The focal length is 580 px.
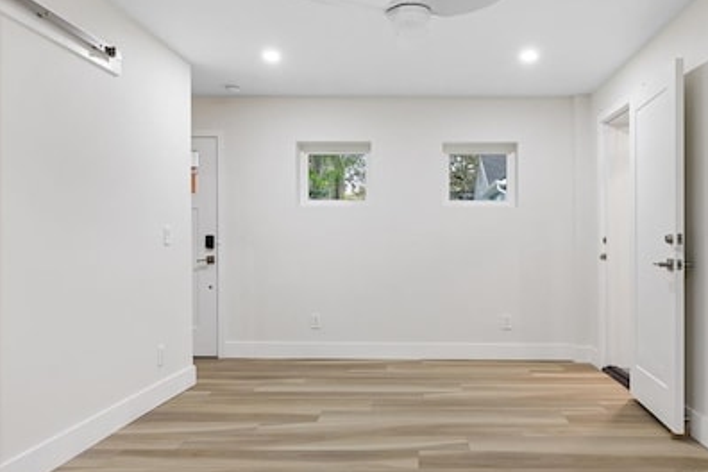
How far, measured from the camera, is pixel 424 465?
2.62m

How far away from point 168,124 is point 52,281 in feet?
5.01

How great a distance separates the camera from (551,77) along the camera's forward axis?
14.1 ft

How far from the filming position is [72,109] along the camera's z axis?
9.89 feet

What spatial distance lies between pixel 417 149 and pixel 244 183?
1.54 m

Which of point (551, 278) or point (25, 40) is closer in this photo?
point (25, 40)

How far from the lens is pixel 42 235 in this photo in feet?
9.06

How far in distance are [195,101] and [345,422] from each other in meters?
3.29

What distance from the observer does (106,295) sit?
3.26 m

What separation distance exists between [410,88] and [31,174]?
2918 mm

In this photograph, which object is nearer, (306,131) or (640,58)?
(640,58)

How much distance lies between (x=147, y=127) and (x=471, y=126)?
8.52ft

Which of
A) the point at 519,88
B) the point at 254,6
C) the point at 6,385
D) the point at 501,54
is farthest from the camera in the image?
the point at 519,88

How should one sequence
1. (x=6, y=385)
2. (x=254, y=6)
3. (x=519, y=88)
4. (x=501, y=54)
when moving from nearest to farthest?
(x=6, y=385) < (x=254, y=6) < (x=501, y=54) < (x=519, y=88)

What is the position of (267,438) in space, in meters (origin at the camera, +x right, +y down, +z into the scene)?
(-0.43, 1.05, 3.10)

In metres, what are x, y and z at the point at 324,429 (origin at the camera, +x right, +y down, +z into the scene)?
(-0.15, 1.06, 3.21)

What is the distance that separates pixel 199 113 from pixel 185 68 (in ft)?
3.68

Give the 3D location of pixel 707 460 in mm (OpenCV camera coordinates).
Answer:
(1639, 1046, 2483)

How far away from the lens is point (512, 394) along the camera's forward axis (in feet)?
12.5

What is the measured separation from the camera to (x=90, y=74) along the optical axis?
10.4ft

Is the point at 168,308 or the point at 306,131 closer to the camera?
the point at 168,308

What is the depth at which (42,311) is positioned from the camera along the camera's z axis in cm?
274

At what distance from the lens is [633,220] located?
135 inches
